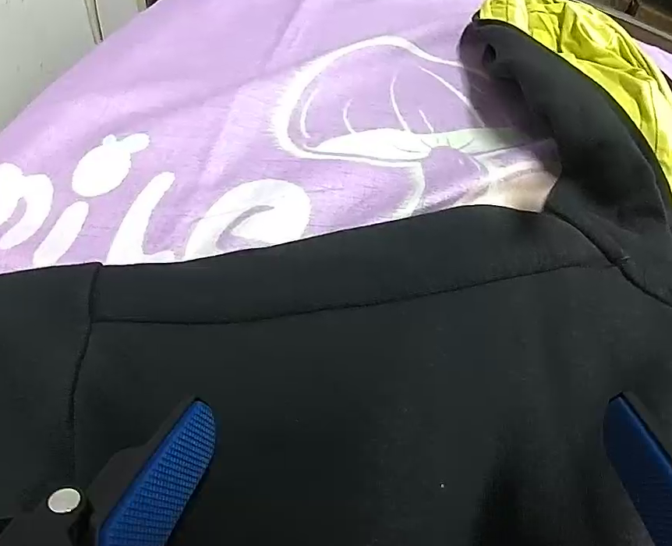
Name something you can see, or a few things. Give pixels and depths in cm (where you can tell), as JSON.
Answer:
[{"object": "yellow-lined hood", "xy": [604, 61]}, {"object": "lilac blanket", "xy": [269, 61], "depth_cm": 27.4}, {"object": "black hoodie", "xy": [378, 357], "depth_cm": 15.5}]

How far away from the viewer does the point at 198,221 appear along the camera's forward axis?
201 millimetres

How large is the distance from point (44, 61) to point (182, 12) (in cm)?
90.0

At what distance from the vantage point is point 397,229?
0.183m

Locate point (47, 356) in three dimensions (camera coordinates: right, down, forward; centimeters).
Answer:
(-9.8, 2.8, 13.9)

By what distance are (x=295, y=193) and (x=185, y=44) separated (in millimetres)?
163

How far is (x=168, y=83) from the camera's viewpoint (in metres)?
0.257

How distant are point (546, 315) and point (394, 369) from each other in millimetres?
62

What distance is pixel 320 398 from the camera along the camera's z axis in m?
0.146

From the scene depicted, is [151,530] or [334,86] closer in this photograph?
[151,530]

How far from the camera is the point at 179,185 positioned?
21.2 centimetres

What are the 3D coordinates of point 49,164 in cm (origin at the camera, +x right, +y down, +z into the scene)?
(-15.2, -5.4, 21.5)

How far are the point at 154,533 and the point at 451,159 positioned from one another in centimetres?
20.5

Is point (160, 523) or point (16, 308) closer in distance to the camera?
point (160, 523)

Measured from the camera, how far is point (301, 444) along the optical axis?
5.41 inches

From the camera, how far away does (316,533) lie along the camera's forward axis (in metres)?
0.123

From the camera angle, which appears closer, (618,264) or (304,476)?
(304,476)

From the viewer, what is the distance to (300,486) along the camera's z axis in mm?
130
